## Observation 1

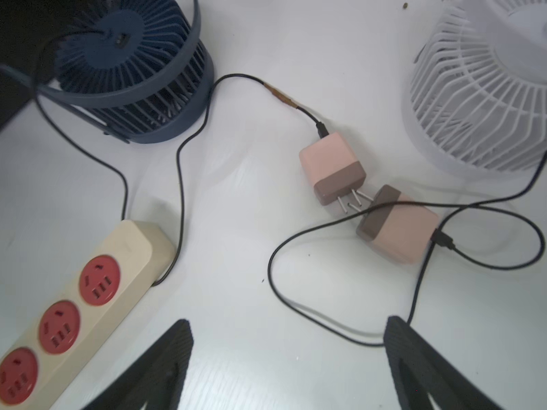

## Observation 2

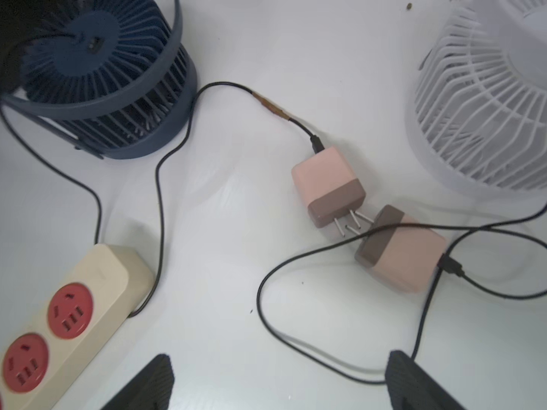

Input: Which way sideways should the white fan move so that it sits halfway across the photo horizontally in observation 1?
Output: left
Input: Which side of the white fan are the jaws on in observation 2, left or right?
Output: left
